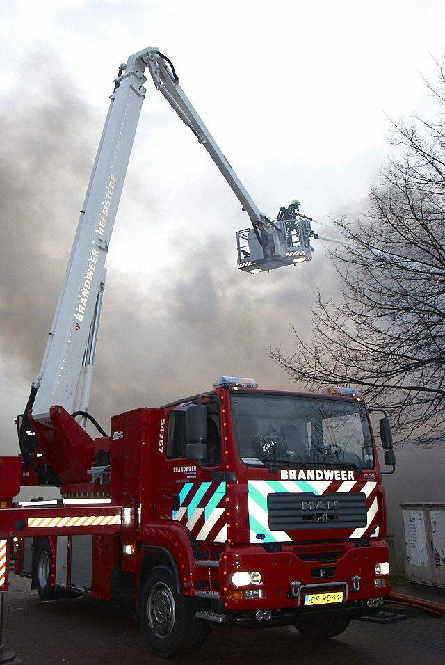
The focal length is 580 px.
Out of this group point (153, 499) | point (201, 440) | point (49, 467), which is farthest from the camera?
point (49, 467)

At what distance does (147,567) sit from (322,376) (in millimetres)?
4861

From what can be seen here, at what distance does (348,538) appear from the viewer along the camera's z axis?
238 inches

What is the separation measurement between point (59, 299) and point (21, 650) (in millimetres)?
4759

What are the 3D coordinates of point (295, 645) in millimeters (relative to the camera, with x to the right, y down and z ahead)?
(820, 3533, 6570)

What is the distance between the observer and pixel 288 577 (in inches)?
214

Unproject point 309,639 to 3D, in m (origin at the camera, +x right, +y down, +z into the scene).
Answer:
(1.03, 3.61, 6.85)

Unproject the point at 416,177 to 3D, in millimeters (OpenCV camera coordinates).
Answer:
(3335, -2664, 10031)

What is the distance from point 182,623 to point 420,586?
585 centimetres

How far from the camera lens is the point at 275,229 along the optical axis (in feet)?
50.2

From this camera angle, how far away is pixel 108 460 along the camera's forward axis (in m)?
7.83

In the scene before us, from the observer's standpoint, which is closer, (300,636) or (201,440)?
(201,440)

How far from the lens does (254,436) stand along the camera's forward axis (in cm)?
579

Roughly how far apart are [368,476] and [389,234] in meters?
5.19

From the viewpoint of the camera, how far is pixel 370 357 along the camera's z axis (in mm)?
9938

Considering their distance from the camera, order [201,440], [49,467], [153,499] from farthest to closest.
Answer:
[49,467] → [153,499] → [201,440]

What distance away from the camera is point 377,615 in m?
7.79

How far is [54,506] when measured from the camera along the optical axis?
6.99 m

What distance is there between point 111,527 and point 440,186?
24.6 feet

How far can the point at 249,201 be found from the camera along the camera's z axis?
564 inches

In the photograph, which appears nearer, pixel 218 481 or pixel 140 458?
pixel 218 481

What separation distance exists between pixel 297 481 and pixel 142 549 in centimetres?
209
